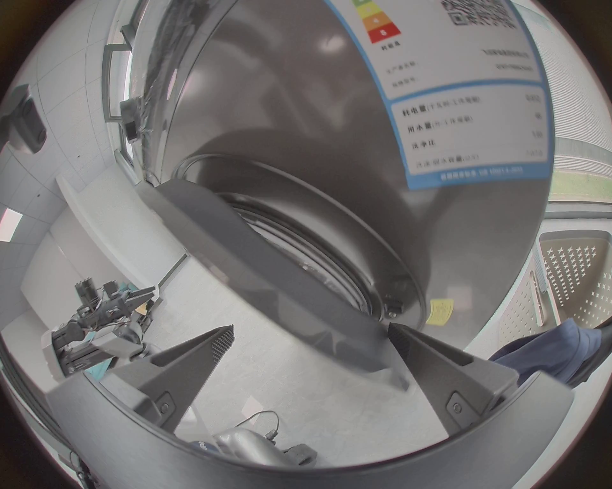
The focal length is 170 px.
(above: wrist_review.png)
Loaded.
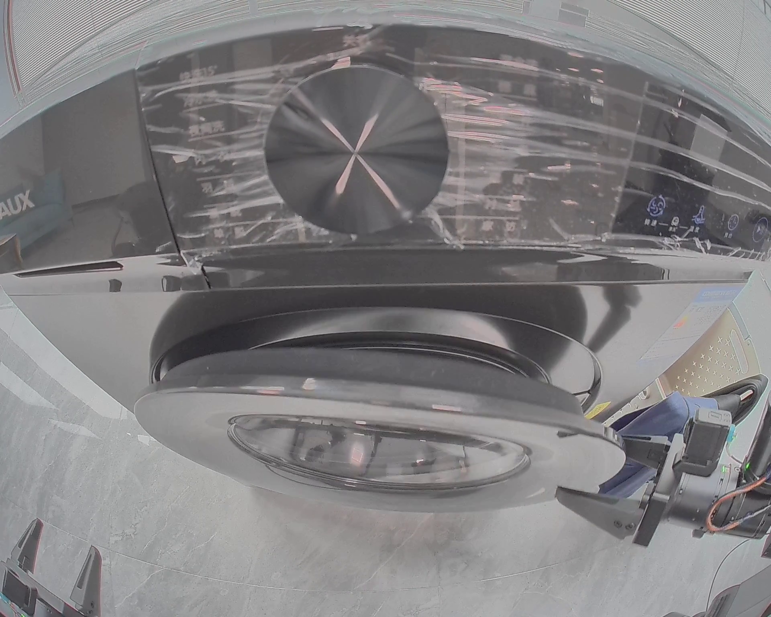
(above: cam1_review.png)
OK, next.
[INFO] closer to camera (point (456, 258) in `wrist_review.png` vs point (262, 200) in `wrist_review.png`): point (456, 258) in `wrist_review.png`
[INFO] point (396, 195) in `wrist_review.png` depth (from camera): 6.6 centimetres
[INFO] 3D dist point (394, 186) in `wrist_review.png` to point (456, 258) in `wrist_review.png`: 5.5 centimetres
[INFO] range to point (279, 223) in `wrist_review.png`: 14.0 centimetres
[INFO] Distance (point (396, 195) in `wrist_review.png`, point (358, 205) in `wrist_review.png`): 2.0 centimetres
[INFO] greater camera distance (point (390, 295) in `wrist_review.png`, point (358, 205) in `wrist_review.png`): point (390, 295) in `wrist_review.png`
